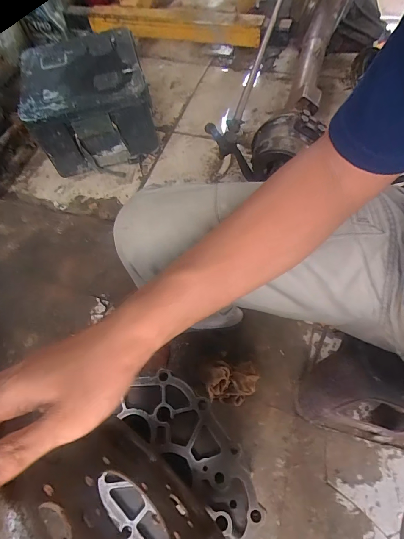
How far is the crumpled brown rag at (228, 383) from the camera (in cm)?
65.5
